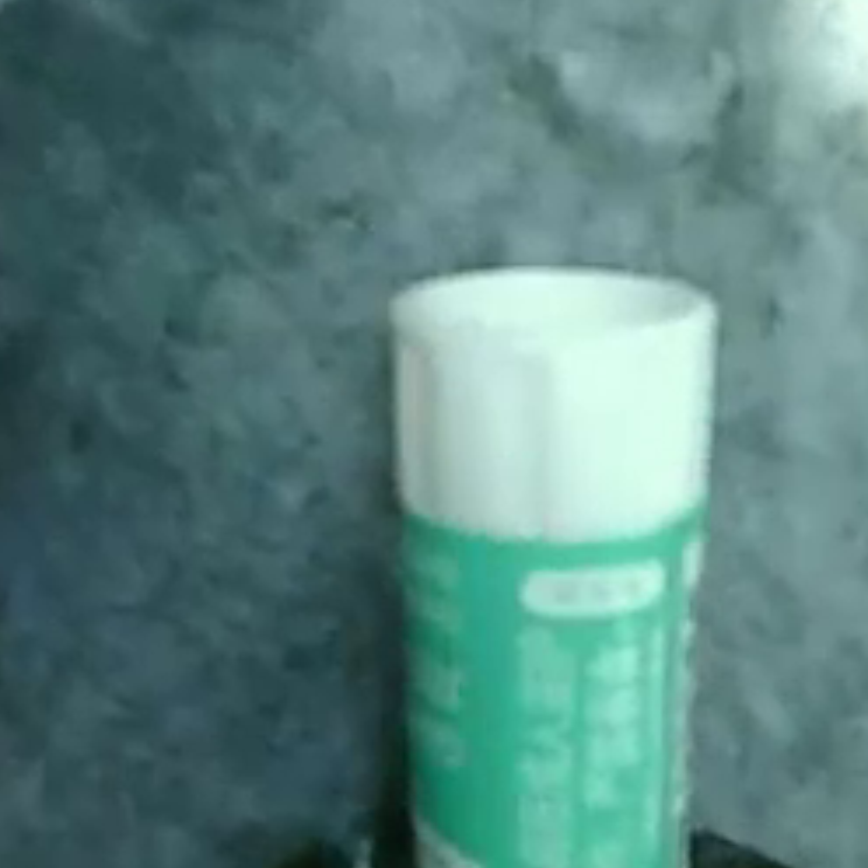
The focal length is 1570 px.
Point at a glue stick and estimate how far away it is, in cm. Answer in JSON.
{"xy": [554, 393], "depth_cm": 8.5}
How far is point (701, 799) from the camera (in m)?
0.119
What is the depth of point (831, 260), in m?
0.104
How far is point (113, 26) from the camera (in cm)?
9.9
